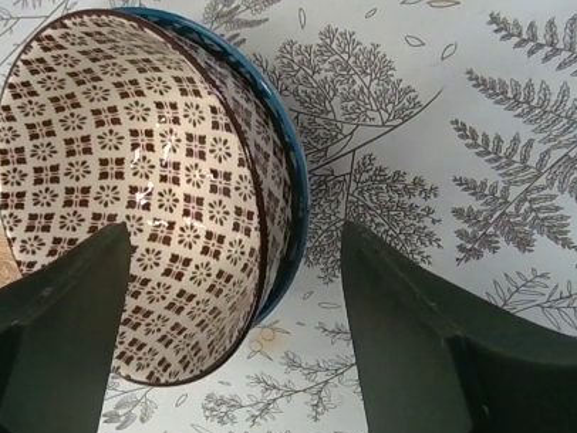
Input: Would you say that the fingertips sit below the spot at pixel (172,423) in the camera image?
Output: nope
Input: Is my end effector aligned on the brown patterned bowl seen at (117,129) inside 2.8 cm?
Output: nope
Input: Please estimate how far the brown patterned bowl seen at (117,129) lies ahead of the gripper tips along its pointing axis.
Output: approx. 6.9 cm
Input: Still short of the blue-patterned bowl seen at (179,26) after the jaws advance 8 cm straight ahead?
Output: nope
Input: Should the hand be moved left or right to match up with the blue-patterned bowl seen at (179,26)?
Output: left
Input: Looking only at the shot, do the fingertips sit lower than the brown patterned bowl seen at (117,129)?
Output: yep
